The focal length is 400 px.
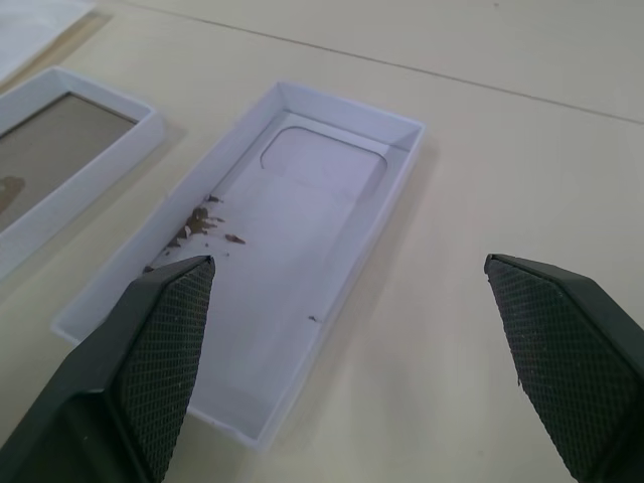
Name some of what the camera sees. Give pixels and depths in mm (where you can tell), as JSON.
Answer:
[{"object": "lid", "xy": [273, 262], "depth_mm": 209}, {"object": "white box", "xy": [60, 162]}]

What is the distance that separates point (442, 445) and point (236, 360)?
0.297 feet

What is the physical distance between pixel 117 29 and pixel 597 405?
0.405 meters

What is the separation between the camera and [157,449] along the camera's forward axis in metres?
0.066

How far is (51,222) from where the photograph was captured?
21.4 centimetres

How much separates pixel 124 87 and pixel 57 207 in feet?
0.399

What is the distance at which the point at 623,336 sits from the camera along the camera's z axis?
64 millimetres

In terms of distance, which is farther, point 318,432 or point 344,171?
point 344,171

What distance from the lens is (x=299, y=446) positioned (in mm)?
153

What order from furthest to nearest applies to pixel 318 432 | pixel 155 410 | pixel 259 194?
pixel 259 194
pixel 318 432
pixel 155 410

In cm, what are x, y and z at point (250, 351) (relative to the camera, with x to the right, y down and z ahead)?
(-3.0, 4.9, 17.6)

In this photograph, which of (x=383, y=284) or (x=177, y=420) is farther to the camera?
(x=383, y=284)

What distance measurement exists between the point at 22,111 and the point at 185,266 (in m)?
0.270

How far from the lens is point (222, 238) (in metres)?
0.217

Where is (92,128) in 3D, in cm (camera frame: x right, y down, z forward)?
(-15.3, -7.7, 26.8)

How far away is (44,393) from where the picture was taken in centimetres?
5.7

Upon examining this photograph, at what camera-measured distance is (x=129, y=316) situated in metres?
0.066

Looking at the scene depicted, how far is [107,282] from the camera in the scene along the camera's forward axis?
0.188 m
